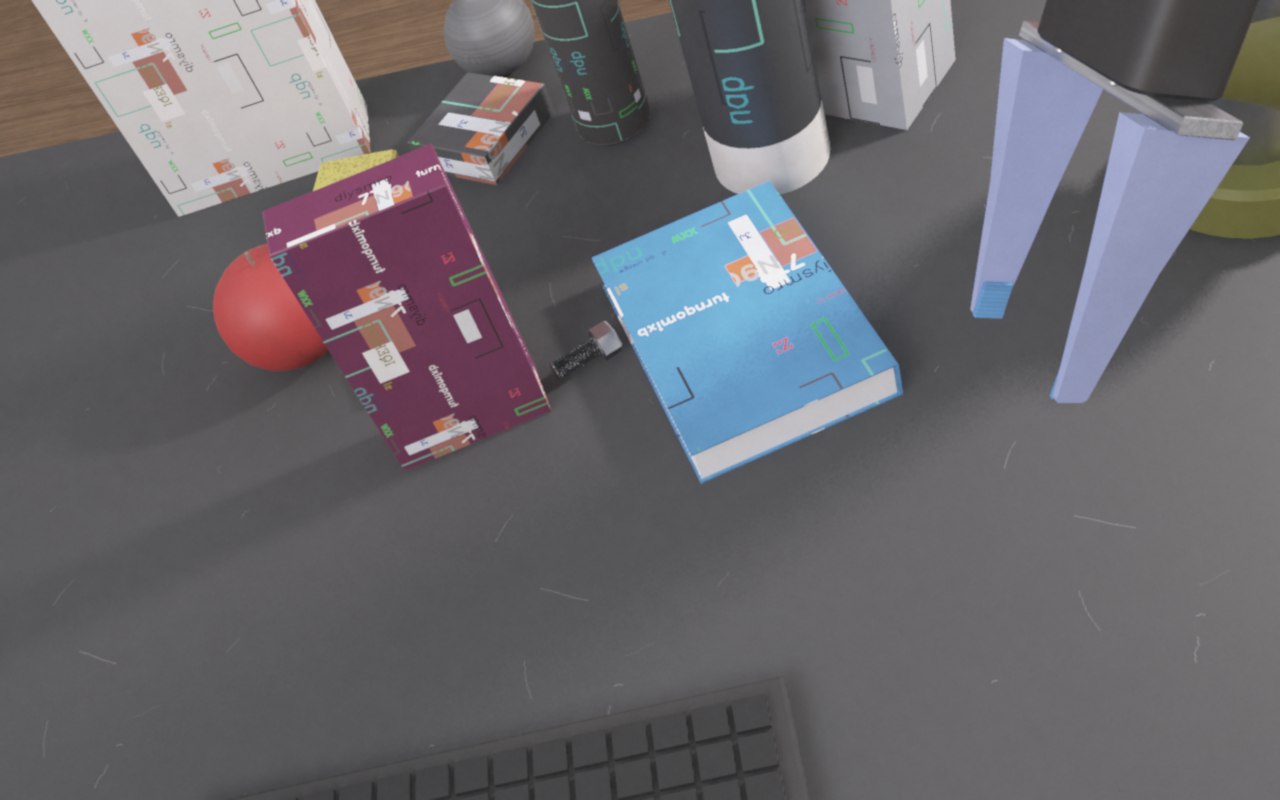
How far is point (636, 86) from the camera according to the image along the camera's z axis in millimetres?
900

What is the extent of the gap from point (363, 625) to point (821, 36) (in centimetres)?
45.0

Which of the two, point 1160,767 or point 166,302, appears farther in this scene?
point 166,302

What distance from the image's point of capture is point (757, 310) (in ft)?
2.476

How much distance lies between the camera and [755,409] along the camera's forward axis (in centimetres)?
70.9

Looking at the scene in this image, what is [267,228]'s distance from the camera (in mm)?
662

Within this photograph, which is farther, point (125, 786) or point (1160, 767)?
point (125, 786)

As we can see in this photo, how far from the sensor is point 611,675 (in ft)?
2.155

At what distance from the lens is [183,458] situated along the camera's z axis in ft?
2.723

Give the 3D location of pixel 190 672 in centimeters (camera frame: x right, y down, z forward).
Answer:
(-24.1, 14.6, 72.2)

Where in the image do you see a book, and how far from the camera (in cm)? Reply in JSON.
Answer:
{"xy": [745, 331], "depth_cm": 74.7}

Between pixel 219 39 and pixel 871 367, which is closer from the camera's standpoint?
pixel 871 367

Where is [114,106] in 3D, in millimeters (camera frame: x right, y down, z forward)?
(-360, -201, 921)

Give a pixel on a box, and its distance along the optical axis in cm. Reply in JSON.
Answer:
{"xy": [484, 126], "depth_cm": 92.9}

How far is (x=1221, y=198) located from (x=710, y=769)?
0.406m

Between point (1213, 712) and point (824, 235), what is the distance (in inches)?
14.24

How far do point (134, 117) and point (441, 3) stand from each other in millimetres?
1973

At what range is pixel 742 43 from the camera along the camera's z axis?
2.507ft

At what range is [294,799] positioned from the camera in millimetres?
637
